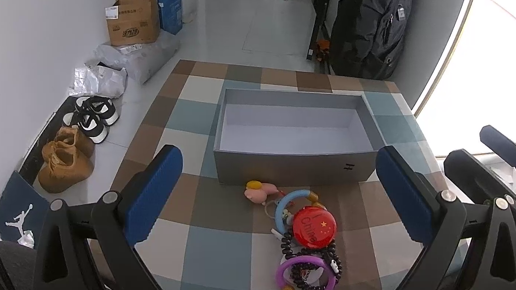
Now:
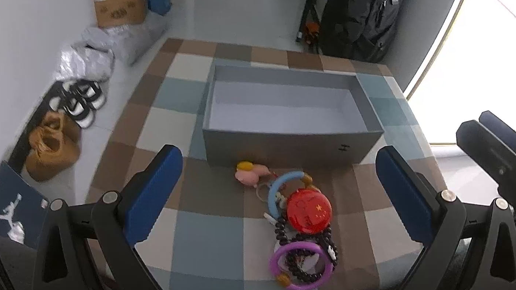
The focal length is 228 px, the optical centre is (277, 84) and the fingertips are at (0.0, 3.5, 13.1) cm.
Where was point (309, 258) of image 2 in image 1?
[313, 271]
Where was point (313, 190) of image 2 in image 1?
[319, 207]
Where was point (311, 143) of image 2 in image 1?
[316, 163]
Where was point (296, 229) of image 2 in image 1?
[301, 244]
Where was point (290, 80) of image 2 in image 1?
[299, 102]
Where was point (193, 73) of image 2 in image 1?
[205, 95]
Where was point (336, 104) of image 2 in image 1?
[344, 123]
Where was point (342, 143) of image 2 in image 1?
[348, 162]
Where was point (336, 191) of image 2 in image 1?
[342, 208]
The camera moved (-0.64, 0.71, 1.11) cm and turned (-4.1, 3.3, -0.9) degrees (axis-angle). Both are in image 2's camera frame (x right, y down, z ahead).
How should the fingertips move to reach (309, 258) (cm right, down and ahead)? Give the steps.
In image 1: (313, 271)
Lens distortion: too large to triangulate
Depth: about 15.8 cm
Right of the camera: about 2.8 cm
Down from the camera: about 15.4 cm
Offset = (right, down, depth) - fingertips = (2.8, 15.4, 15.8) - (0.0, 3.5, 13.1) = (2.8, 11.9, 2.7) cm
If I closed now, would that point be between the fingertips? no
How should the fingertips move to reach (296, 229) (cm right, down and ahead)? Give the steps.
In image 1: (301, 244)
Lens distortion: too large to triangulate
Depth: about 16.3 cm
Right of the camera: about 1.6 cm
Down from the camera: about 12.2 cm
Offset = (right, down, depth) - fingertips = (1.6, 12.2, 16.3) - (0.0, 3.5, 13.1) = (1.6, 8.7, 3.2) cm
If I closed now, would that point be between the fingertips? no
